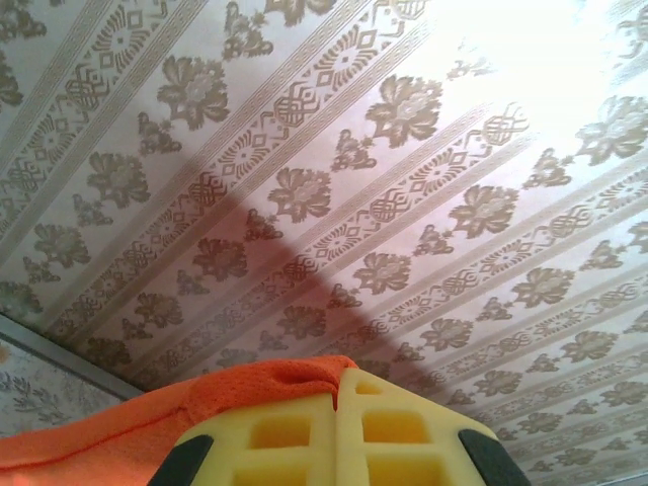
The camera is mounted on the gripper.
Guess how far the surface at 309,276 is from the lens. about 48.5cm
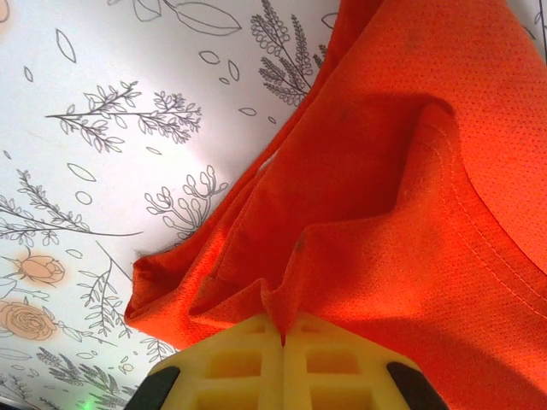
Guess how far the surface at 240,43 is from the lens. about 10.7cm
